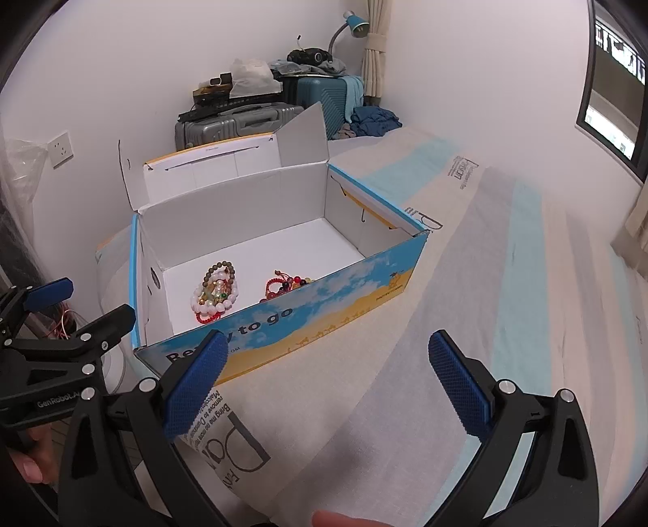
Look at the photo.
How do the spot at (383, 385) and the spot at (516, 144) compare, which is closer to the camera?
A. the spot at (383, 385)
B. the spot at (516, 144)
Answer: A. the spot at (383, 385)
Distance of the spot at (494, 361) relative to the spot at (150, 99)?
A. 45.9 inches
B. 23.7 inches
C. 12.2 inches
Answer: A. 45.9 inches
nearer the camera? the spot at (150, 99) or the spot at (418, 253)
A. the spot at (150, 99)
B. the spot at (418, 253)
Answer: B. the spot at (418, 253)
Of the spot at (494, 361) and the spot at (480, 231), which is a longer way from the camera?
A. the spot at (480, 231)
B. the spot at (494, 361)
Answer: A. the spot at (480, 231)
Estimate the distance between the camera and the spot at (261, 375).
A. 2.7 inches
B. 20.4 inches
C. 10.4 inches
D. 5.3 inches
Answer: C. 10.4 inches
Roughly how far is the spot at (418, 253) from the spot at (516, 144) in the actual scene?
A. 40.3 inches
B. 22.2 inches
Answer: A. 40.3 inches
Tell me how far it is between the spot at (261, 375) and the spot at (383, 385).
A. 18.9 inches
B. 10.4 inches
C. 5.7 inches
Answer: C. 5.7 inches
